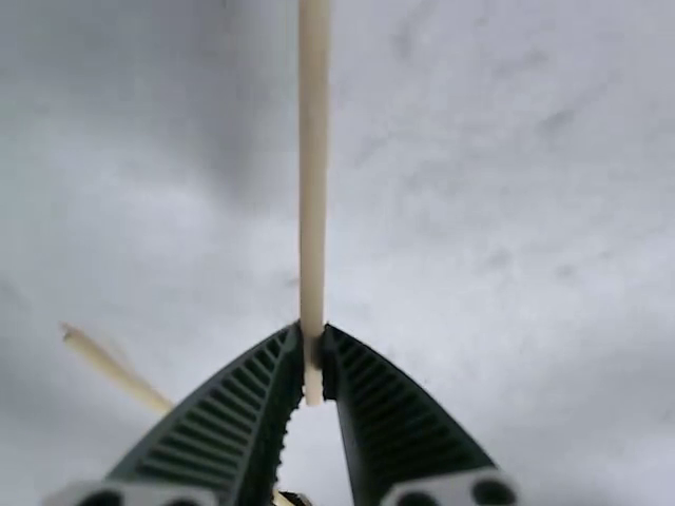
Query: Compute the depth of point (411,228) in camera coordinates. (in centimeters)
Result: Around 14.0 cm.
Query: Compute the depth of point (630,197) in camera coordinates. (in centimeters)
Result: Around 12.6 cm.
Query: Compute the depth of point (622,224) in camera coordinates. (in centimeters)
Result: Around 13.2 cm.
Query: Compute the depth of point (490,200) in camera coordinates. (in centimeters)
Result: Around 13.1 cm.
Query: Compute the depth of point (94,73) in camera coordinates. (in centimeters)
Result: Around 11.9 cm.
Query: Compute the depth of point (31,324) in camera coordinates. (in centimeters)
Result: Around 18.9 cm.
